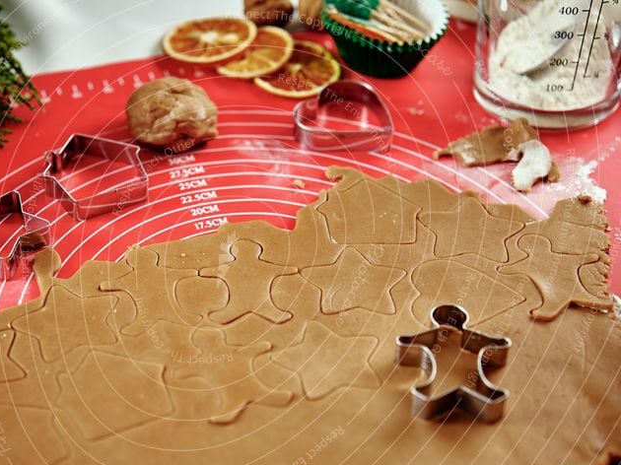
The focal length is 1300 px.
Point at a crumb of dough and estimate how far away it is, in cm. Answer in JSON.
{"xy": [490, 144], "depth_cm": 77.0}
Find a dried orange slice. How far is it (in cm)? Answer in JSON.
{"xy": [209, 39], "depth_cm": 85.3}
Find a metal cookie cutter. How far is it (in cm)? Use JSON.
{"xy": [473, 387], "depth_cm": 63.4}
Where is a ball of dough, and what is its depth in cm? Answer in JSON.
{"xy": [172, 114], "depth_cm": 76.3}
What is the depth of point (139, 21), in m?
0.876
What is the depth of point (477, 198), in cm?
72.8
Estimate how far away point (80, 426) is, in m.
0.623
